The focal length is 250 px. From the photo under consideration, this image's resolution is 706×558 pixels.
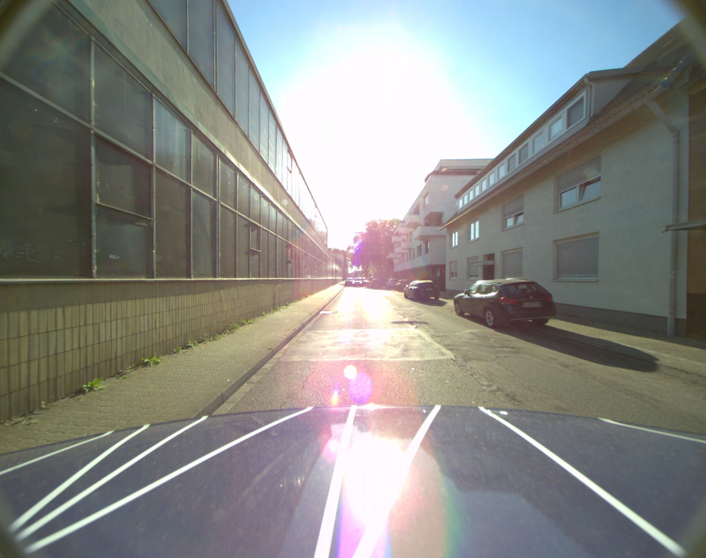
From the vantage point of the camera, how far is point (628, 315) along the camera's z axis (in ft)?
23.5

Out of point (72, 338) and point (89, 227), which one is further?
point (89, 227)

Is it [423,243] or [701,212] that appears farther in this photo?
[423,243]

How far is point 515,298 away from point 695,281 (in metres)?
3.54

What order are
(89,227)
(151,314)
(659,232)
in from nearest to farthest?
(89,227)
(151,314)
(659,232)

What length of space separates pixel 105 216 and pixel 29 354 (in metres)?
1.85

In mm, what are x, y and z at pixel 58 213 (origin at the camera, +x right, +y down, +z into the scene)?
(-3430, -793, 2877)

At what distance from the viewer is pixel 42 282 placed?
8.91 ft

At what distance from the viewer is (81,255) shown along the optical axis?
3066 mm

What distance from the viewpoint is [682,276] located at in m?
5.98

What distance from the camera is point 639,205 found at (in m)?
6.95

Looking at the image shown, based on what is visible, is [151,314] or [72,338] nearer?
[72,338]

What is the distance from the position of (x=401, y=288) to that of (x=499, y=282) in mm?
16947

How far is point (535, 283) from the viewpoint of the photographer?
11.1m

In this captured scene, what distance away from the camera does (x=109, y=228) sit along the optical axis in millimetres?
3446

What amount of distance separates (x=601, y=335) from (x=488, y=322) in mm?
3583

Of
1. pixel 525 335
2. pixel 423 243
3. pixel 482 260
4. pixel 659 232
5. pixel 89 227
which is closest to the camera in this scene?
pixel 89 227

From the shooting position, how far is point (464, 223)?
19.2 meters

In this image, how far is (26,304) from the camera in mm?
2481

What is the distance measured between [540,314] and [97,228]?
9951 millimetres

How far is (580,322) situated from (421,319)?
5768 millimetres

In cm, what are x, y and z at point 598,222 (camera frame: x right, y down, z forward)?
(804, -195, 815)

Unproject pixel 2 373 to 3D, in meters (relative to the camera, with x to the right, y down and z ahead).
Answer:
(-3.30, 0.86, 2.33)
